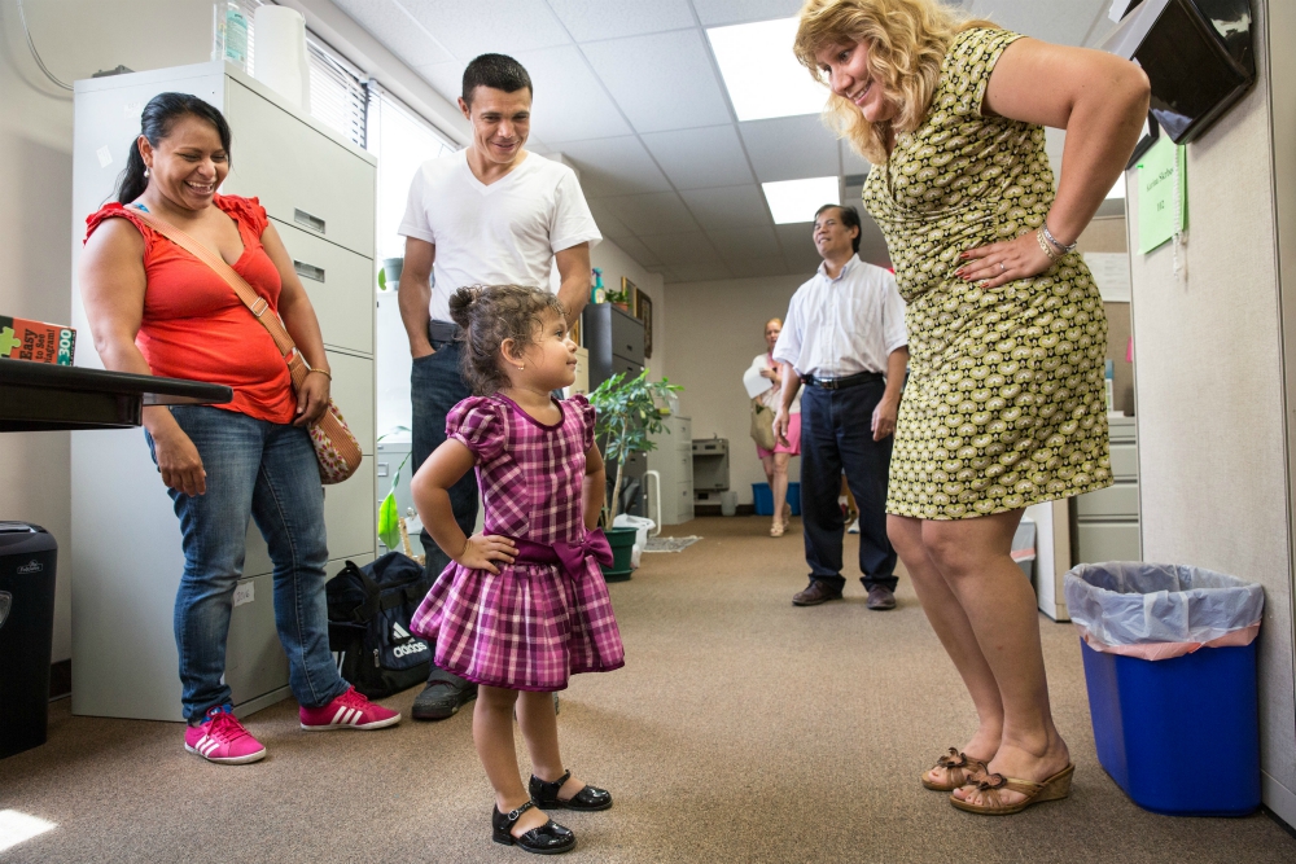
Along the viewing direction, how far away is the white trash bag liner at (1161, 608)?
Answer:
2045 mm
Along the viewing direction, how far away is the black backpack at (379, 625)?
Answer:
3009 mm
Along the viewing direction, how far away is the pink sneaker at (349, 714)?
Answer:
2680 mm
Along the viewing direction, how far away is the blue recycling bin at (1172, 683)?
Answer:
2038 mm
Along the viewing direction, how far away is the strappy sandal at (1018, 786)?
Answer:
2062 mm
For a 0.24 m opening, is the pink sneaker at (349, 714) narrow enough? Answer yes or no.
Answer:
Yes
